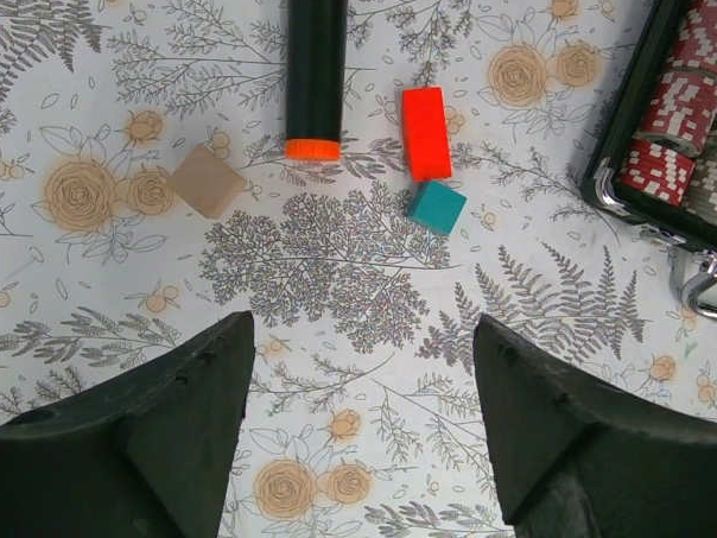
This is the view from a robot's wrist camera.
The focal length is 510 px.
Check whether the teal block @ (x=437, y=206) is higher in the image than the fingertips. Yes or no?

yes

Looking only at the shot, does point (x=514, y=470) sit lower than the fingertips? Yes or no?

yes

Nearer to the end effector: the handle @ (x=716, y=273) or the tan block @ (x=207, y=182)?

tan block

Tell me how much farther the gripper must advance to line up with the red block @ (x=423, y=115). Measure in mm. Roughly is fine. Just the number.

180

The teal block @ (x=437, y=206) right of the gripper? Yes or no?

yes

